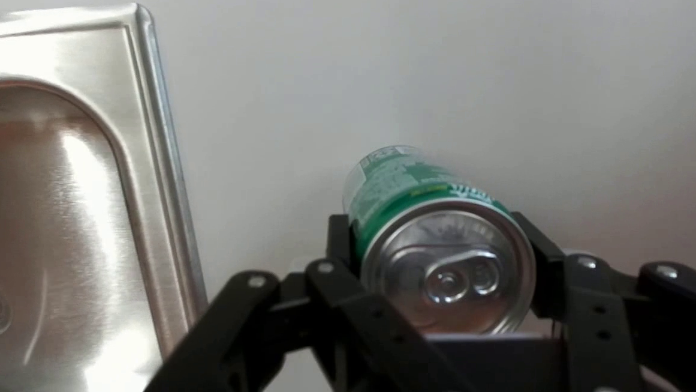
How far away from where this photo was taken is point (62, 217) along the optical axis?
0.844ft

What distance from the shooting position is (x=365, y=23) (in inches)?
9.46

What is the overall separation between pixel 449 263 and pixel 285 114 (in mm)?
147

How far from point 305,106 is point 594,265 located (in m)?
0.172

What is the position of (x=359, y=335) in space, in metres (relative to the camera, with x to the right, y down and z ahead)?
(0.002, 0.028, 0.090)

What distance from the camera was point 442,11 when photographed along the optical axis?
0.241 meters

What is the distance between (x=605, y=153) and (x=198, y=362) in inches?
10.56

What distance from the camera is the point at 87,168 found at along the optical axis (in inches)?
9.86

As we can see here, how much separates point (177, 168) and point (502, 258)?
7.40 inches

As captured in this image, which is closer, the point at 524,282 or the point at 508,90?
the point at 524,282

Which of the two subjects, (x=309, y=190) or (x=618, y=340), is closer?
(x=618, y=340)

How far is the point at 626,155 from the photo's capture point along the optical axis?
27.1cm

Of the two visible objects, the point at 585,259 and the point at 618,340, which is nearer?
the point at 618,340

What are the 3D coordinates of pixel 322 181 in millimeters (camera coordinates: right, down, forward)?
(-15, -9, 263)

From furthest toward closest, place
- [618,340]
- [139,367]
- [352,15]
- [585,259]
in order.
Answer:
[139,367] > [352,15] > [585,259] > [618,340]

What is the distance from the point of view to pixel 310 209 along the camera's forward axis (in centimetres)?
26.8

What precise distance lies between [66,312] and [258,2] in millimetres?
221

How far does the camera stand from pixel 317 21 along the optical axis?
238 mm

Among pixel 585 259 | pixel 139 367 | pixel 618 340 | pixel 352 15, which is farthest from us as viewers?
pixel 139 367

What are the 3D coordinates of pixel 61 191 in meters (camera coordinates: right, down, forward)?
(-0.165, -0.002, 0.253)

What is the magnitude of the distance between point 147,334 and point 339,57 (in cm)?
21.0

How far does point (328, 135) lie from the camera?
25.6 cm

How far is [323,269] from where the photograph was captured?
4.87 inches
